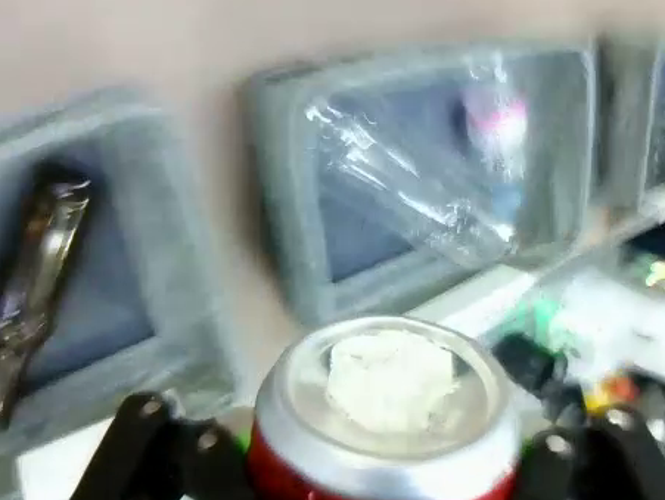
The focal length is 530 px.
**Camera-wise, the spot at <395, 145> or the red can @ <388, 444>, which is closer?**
The red can @ <388, 444>

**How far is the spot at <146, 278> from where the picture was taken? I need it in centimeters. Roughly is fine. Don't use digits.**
Thirty-nine centimetres

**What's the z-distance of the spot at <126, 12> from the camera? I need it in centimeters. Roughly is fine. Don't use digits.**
Thirty-three centimetres

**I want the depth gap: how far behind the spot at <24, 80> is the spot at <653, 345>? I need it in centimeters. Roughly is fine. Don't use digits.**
Thirty-nine centimetres

